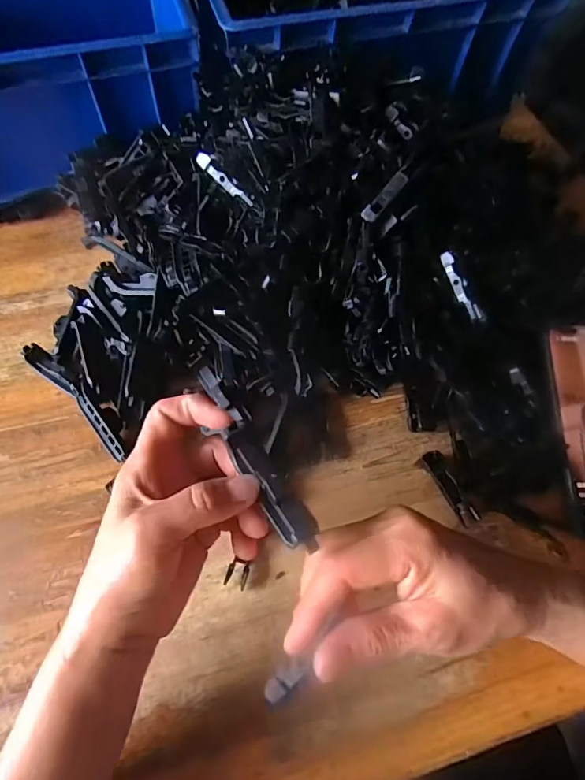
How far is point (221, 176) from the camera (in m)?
0.323
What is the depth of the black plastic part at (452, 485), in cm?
32.7
